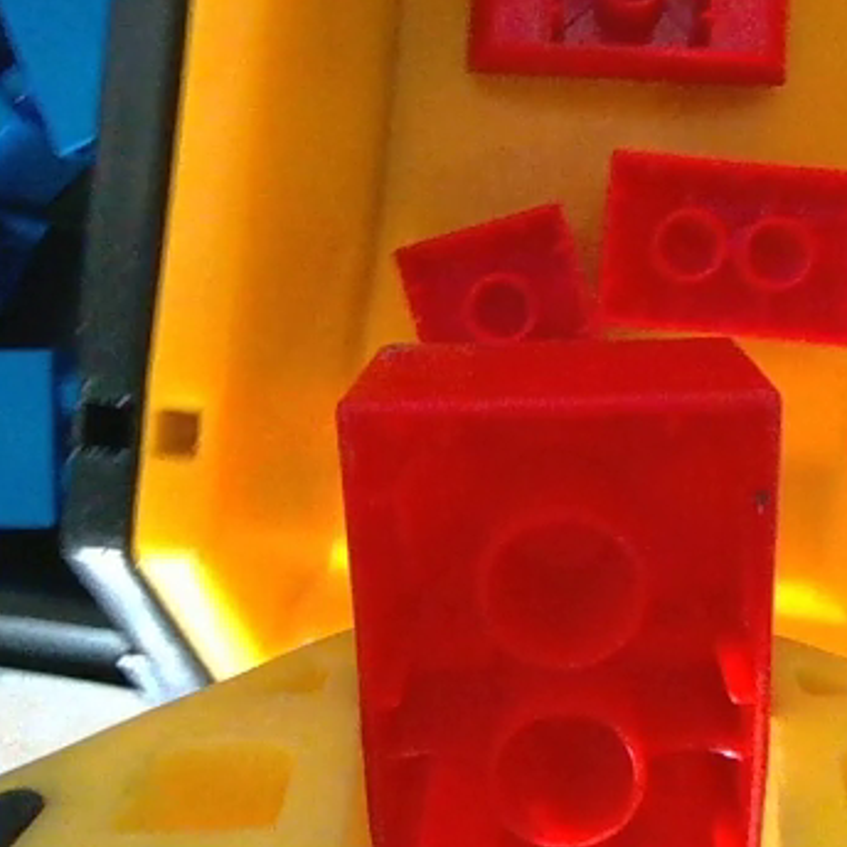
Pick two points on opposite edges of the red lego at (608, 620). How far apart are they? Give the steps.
Real size ≈ 2.9 cm
Edge pixels: (355, 620), (769, 620)
Size in the image = 769 - 355 = 414 px
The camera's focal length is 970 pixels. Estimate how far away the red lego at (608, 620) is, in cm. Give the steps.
Depth = focal length * real size / size in the image = 970 * 2.9 / 414 = 6.8 cm
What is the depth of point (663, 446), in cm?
6.6
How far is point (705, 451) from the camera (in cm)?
6.6
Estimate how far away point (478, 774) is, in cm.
7.0
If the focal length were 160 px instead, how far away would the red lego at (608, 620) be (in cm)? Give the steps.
Depth = focal length * real size / size in the image = 160 * 2.9 / 414 = 1.1 cm
